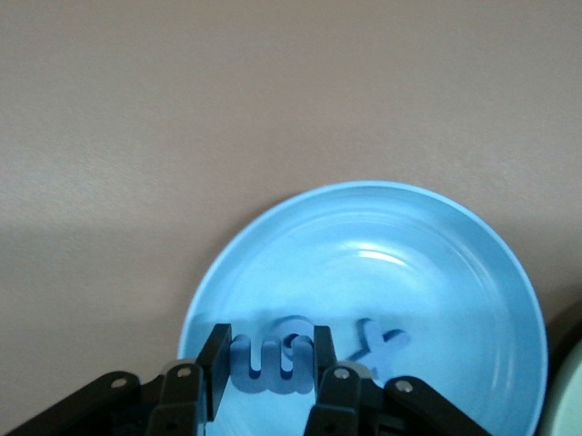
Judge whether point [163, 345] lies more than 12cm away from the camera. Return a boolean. True
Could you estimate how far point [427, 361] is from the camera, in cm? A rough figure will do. Along the camera's viewing axis, point [427, 361] is 21cm out.
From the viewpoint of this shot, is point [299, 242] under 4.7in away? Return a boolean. False
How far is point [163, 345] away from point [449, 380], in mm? Going straight from point [163, 345] to point [449, 380] covers 171mm.
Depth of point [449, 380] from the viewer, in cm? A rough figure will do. Measured from the camera, point [449, 380] is 21cm away.
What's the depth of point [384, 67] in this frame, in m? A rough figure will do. The range from the camera to point [384, 67] is 0.21m.
